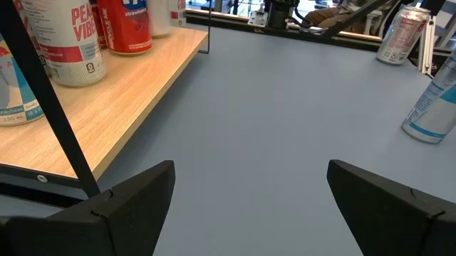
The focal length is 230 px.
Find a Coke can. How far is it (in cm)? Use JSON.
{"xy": [124, 15], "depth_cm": 31.7}
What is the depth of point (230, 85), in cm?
41.2
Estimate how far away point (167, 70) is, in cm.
33.2
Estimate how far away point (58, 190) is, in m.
0.215
